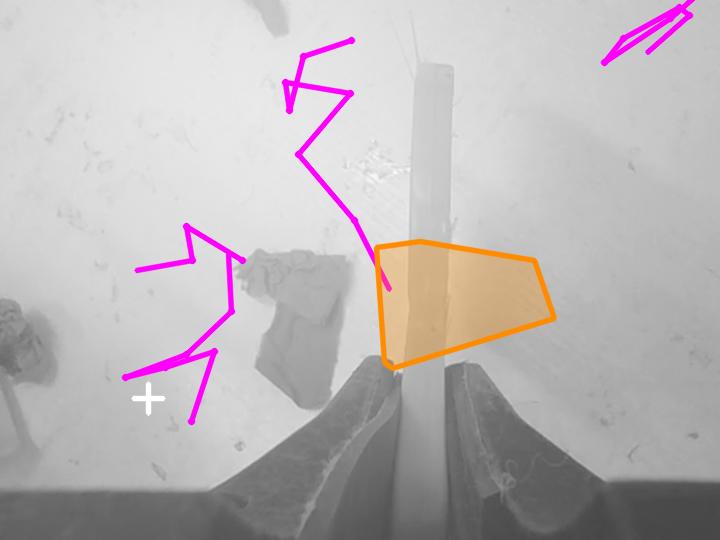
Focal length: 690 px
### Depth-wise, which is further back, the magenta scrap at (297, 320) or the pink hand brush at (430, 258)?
magenta scrap

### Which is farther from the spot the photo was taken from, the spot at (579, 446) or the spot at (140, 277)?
spot at (140, 277)

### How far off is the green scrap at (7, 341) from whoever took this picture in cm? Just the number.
37.3

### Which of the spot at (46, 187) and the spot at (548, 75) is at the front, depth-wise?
spot at (548, 75)

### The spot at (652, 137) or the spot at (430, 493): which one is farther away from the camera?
spot at (652, 137)

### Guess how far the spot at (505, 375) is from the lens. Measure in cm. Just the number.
32.9

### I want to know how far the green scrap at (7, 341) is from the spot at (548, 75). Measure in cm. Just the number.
30.9

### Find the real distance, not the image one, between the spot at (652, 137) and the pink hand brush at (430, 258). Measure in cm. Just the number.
22.5

